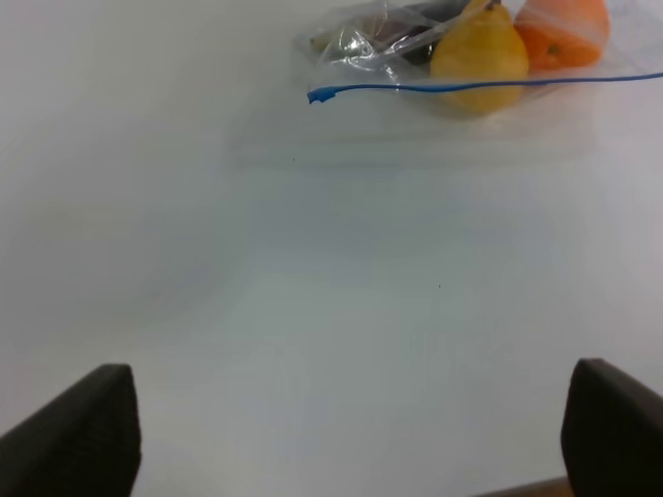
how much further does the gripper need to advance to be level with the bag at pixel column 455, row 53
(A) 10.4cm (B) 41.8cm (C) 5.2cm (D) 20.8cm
(B) 41.8cm
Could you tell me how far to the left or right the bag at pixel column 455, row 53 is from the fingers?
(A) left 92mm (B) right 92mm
(B) right 92mm
